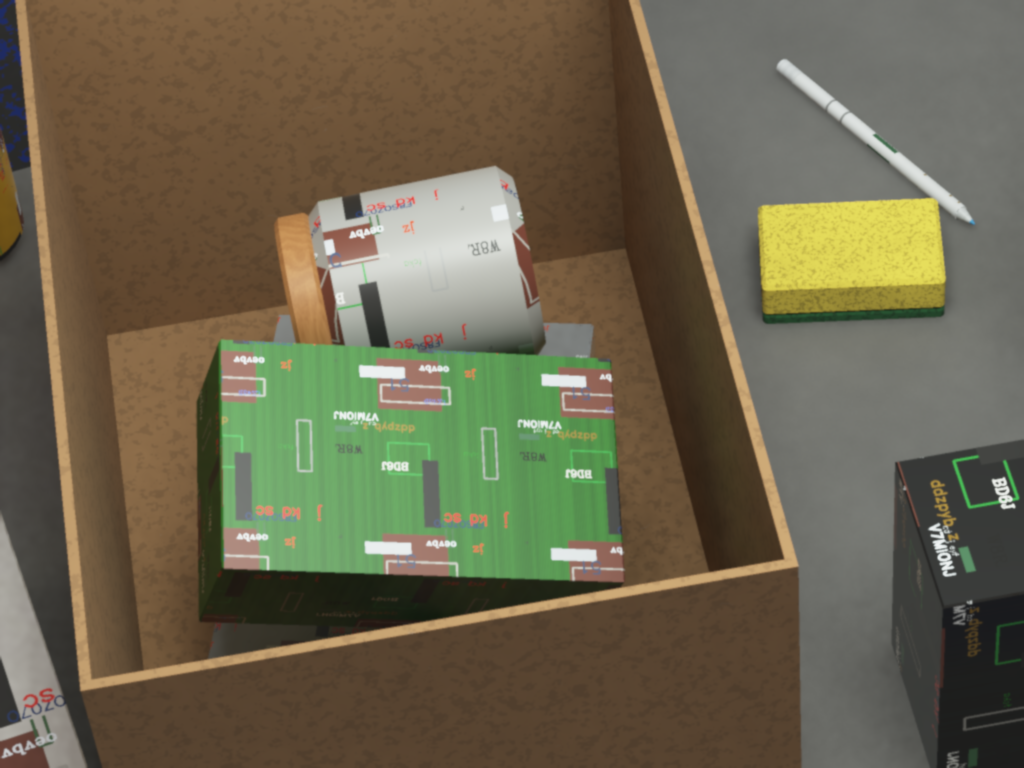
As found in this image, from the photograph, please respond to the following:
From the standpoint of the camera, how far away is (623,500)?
1.517 meters

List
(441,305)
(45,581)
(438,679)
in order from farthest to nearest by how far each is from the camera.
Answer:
(45,581) → (441,305) → (438,679)

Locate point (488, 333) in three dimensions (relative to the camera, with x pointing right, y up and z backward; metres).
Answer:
(-0.010, 0.021, -1.406)

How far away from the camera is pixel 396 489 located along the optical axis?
1.358m

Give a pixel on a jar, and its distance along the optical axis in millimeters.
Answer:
(415, 268), 1395 millimeters

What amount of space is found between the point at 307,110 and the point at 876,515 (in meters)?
0.314

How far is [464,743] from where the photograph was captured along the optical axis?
4.122ft

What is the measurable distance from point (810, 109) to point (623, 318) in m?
0.168

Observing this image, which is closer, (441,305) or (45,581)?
(441,305)

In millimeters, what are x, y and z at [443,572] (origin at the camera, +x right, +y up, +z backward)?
(-27, -75, -1349)

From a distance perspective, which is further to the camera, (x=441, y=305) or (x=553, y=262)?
(x=553, y=262)

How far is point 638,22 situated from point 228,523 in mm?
273

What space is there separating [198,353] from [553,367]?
260 millimetres

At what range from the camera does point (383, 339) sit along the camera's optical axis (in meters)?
1.400

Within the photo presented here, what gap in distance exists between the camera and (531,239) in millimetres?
1606

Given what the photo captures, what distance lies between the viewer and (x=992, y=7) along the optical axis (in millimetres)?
1719

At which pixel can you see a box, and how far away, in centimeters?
(401, 483), 136.0 centimeters

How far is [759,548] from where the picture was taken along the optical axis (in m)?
1.284

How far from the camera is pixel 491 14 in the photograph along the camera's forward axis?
1497 mm
